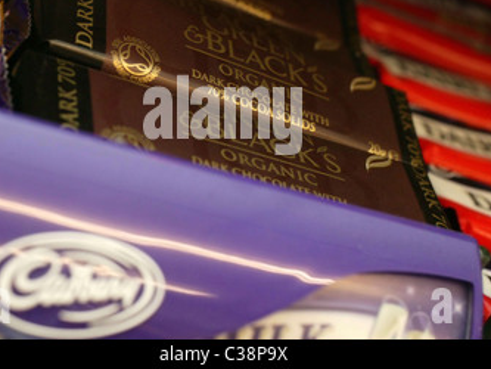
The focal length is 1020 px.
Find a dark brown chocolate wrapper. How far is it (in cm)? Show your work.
Location: (236, 157)
Opposite edges: (12, 80), (446, 216)
Size in pixels = sqrt((446 - 12)^2 + (216 - 80)^2) = 455 px
Real size: about 11.8 cm
Depth = focal length * real size / size in pixels = 1020 * 11.8 / 455 = 26.5 cm
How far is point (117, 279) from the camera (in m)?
0.231
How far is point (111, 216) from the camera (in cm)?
23.0
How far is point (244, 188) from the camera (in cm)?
24.1
